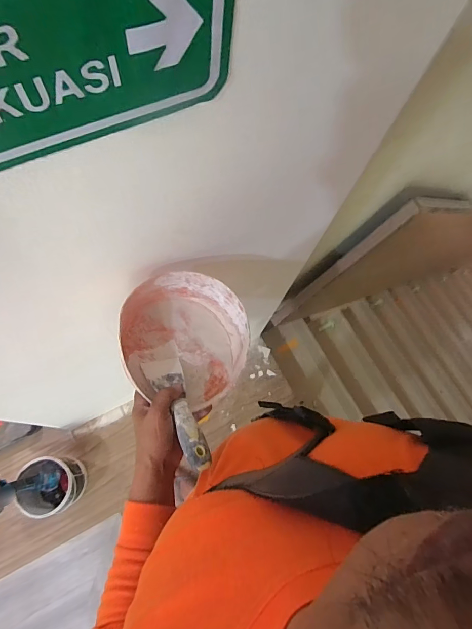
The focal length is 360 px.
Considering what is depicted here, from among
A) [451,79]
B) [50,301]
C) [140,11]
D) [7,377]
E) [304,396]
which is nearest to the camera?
[140,11]

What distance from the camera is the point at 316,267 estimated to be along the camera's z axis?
112.1 cm

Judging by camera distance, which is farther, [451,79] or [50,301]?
[50,301]

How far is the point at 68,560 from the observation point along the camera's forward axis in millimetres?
1154

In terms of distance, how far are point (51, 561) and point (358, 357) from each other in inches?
62.45

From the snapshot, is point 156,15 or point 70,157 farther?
point 70,157

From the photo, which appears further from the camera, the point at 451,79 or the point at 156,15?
the point at 451,79

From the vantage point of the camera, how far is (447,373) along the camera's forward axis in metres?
2.356

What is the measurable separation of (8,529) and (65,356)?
2.058 feet

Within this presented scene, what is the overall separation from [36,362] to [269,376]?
84.8cm

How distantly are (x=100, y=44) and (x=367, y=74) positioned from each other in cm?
31.4

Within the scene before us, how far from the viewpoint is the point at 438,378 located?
2.322m

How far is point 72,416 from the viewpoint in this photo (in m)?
1.261

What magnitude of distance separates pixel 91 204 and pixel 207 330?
771mm

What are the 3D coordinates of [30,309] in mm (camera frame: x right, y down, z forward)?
(-626, -11, 1071)

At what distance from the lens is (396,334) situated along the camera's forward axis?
2345 mm

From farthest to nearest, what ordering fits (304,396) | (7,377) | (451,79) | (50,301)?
(304,396), (50,301), (7,377), (451,79)

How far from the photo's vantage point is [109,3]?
241mm

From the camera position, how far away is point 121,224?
1237 mm

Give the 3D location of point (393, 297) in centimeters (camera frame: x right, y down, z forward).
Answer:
(103.7, -10.2, 246.6)

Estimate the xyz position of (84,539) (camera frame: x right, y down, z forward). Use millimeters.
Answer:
(-524, 781, 1192)

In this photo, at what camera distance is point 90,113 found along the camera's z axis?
29.6cm

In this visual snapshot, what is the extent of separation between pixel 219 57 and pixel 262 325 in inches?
47.59
